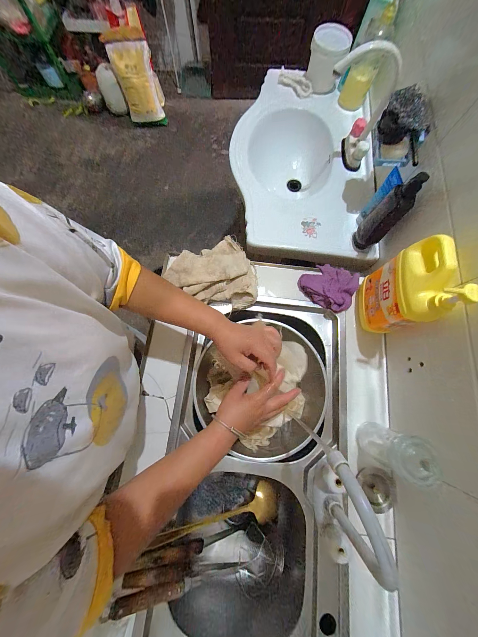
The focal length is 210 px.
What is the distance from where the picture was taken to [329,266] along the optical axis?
1.970ft

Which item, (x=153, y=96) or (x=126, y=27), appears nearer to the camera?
(x=126, y=27)

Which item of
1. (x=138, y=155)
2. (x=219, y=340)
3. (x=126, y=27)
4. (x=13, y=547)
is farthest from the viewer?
(x=138, y=155)

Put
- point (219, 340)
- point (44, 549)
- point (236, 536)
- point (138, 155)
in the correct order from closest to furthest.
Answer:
1. point (44, 549)
2. point (219, 340)
3. point (236, 536)
4. point (138, 155)

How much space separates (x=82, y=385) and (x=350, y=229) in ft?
2.44

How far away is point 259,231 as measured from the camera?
26.04 inches

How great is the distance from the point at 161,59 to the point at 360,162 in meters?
2.11

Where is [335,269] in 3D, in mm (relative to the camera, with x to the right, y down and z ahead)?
(266, -136, 592)

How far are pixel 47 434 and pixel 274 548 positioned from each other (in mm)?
598

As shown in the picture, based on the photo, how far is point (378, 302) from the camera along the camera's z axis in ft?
1.57

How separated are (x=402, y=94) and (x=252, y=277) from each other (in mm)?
515

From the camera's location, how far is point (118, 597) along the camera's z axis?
36.9 centimetres

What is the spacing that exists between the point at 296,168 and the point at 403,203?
491 mm

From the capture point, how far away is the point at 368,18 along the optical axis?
0.61 meters

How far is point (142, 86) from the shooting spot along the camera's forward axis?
5.260 feet

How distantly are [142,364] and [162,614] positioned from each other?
1.636 ft

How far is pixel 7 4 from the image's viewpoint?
1354 mm

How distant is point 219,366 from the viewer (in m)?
0.61

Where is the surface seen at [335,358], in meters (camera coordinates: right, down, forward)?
(0.248, 0.103, 0.555)

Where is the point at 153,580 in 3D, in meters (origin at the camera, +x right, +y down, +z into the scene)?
(-0.157, 0.484, 0.396)

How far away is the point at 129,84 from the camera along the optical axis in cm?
162.1

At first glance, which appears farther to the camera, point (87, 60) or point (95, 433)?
point (87, 60)

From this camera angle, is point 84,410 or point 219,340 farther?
point 219,340
